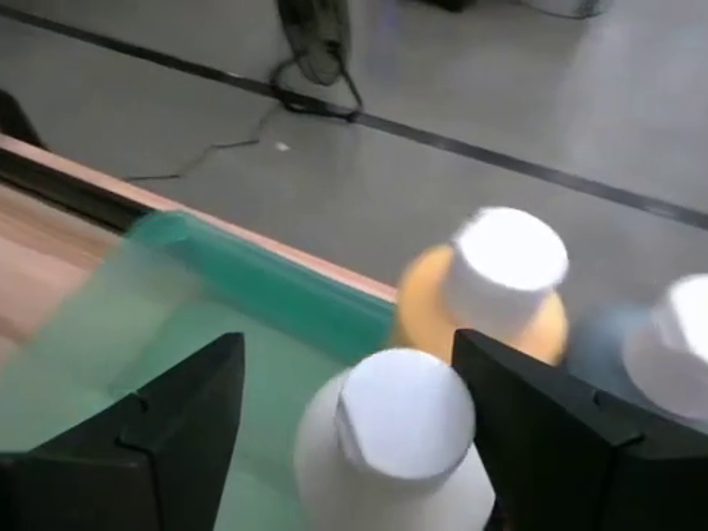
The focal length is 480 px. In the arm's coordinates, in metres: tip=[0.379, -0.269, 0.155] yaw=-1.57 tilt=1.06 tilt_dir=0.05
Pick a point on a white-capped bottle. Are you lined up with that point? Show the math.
White-capped bottle: at (398, 428)
Where the gripper would land, going straight down: (358, 515)
Offset right in the image ≈ 0.007 m
Offset up in the image ≈ -0.021 m (measured in the arm's xy plane; from this camera angle, the point appears above the landing spot)
Image right, in the arm's axes = (cos(yaw), sin(yaw)) = (cos(-1.57), sin(-1.57)) = (0.001, -1.000)
Image up, in the arm's axes = (-sin(yaw), cos(yaw)) = (1.000, 0.001)
Move = offset right × image right + offset up × image up = 0.007 × (0.001, -1.000) + (-0.021) × (1.000, 0.001) = (-0.021, -0.007) m
Target = tip + move = (0.379, -0.269) + (-0.021, -0.007) = (0.358, -0.276) m
Length of the move = √((-0.021)² + (-0.007)²) = 0.022 m
Lined up (within 0.02 m)? 0.022 ≥ 0.02, so no
